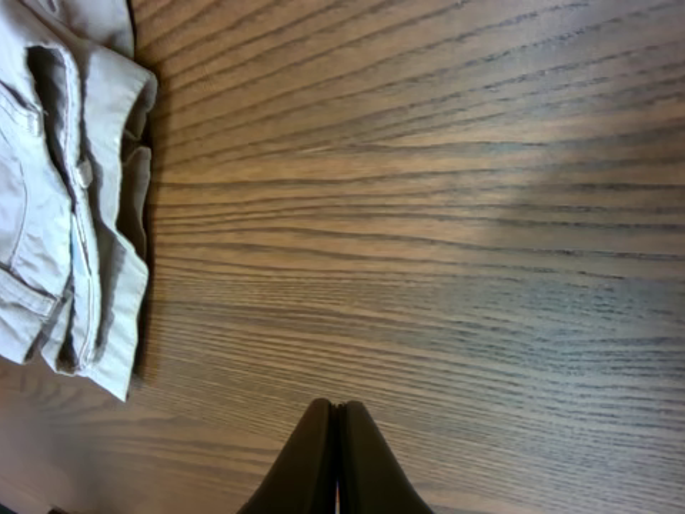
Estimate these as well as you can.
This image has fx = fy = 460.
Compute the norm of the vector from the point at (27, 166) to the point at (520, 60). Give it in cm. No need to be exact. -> 24 cm
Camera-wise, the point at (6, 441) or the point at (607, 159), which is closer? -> The point at (607, 159)
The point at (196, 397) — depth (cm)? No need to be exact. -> 29 cm
